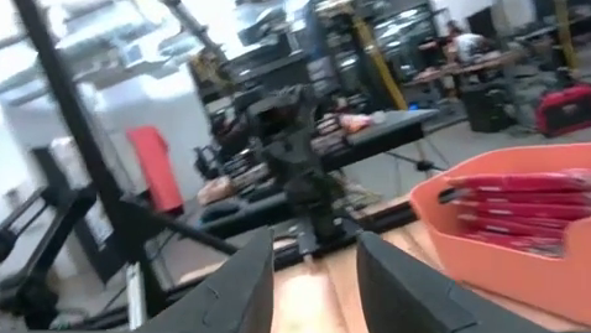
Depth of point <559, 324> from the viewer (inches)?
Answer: ~14.8 inches
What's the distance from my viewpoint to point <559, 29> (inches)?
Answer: ~151.3 inches
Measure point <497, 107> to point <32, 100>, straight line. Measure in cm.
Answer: ~466.8 centimetres
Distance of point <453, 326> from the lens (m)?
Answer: ~0.061 metres
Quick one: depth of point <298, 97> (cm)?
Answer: ~58.6 centimetres
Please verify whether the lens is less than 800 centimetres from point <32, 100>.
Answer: yes
